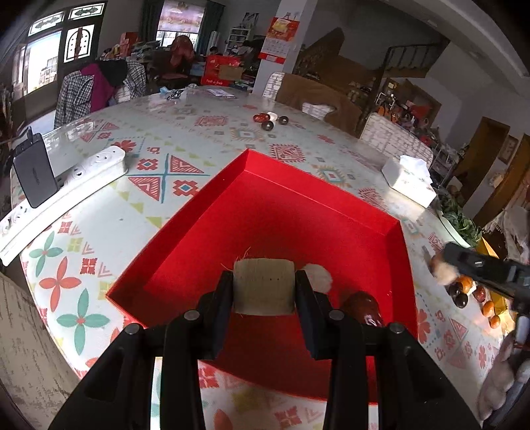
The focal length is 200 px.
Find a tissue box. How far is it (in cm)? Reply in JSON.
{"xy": [400, 179], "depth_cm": 38.6}
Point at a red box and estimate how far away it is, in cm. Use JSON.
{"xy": [262, 206], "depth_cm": 23.5}
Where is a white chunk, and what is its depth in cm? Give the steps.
Position in the image: (264, 282)
Endpoints: (233, 286), (294, 286)
Apparent size = 294 - 233 = 61 px
Actual size: about 3.3 cm
Depth = focal length * actual size / apparent size = 200 * 3.3 / 61 = 10.8 cm
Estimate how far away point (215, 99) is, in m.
0.535
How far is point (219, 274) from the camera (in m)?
0.163
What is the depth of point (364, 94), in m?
2.726
